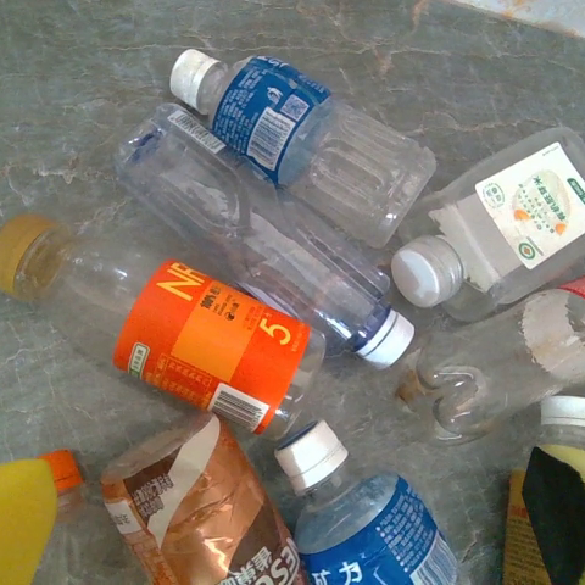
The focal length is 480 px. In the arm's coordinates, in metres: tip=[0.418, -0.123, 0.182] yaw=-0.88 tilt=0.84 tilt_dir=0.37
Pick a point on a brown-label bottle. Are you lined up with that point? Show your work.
Brown-label bottle: at (202, 518)
Spot straight below the gripper: (204, 464)
Offset right in the image ≈ 0.000 m
Offset up in the image ≈ -0.020 m
Image right, in the arm's axes = (cos(yaw), sin(yaw)) = (cos(-0.88), sin(-0.88)) = (0.637, -0.771)
Image up, in the arm's axes = (-sin(yaw), cos(yaw)) = (0.771, 0.637)
Move = offset right · image right + offset up · image up = 0.000 · (0.637, -0.771) + (-0.020) · (0.771, 0.637) = (-0.015, -0.013) m
Target = tip + move = (0.418, -0.123) + (-0.015, -0.013) = (0.403, -0.136) m
Distance to move = √((-0.015)² + (-0.013)²) = 0.01985 m
Lined up (within 0.02 m)? 0.01985 < 0.02, so yes
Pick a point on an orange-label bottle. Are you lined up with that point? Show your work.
Orange-label bottle: at (202, 341)
Spot straight below the gripper: (204, 464)
Offset right in the image ≈ -0.003 m
Offset up in the image ≈ 0.049 m
Image right, in the arm's axes = (cos(yaw), sin(yaw)) = (cos(-0.88), sin(-0.88)) = (0.637, -0.771)
Image up, in the arm's axes = (-sin(yaw), cos(yaw)) = (0.771, 0.637)
Move = offset right · image right + offset up · image up = -0.003 · (0.637, -0.771) + 0.049 · (0.771, 0.637) = (0.036, 0.034) m
Target = tip + move = (0.418, -0.123) + (0.036, 0.034) = (0.454, -0.089) m
Distance to move = √(0.036² + 0.034²) = 0.050 m
Lined up (within 0.02 m)? 0.050 ≥ 0.02, so no
